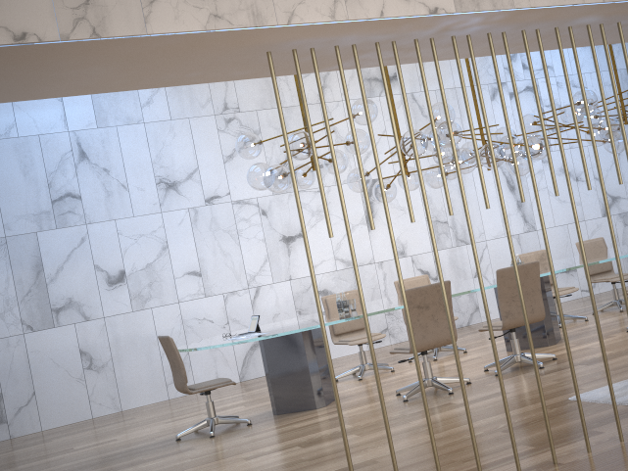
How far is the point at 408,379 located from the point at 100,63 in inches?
227

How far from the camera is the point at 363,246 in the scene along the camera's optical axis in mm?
12977

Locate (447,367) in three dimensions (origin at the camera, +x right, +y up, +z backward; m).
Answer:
(1.45, -1.44, -9.38)

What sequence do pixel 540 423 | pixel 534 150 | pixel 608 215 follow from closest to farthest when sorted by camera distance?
pixel 608 215, pixel 540 423, pixel 534 150

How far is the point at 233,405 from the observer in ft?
32.3

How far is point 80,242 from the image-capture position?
11.5 metres

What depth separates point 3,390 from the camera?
11.0 meters

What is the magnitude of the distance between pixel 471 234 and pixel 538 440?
5.07ft

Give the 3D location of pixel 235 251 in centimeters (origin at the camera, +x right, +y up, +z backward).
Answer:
(-109, -22, -1227)

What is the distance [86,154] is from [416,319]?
231 inches

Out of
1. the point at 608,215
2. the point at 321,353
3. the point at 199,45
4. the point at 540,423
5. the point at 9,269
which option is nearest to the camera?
the point at 199,45

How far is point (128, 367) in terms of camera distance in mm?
11588

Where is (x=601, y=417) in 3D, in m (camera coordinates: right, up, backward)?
(1.89, -1.20, -5.63)

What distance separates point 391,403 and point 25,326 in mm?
5517

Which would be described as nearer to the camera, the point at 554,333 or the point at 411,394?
the point at 411,394

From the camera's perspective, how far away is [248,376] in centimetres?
1214

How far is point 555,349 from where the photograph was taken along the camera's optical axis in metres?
9.11

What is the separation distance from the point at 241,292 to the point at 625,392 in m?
6.90

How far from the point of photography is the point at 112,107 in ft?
39.0

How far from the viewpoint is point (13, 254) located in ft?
36.9

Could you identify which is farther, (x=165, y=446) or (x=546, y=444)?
(x=165, y=446)

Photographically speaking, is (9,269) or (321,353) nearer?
(321,353)

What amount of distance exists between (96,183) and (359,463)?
7.09 m
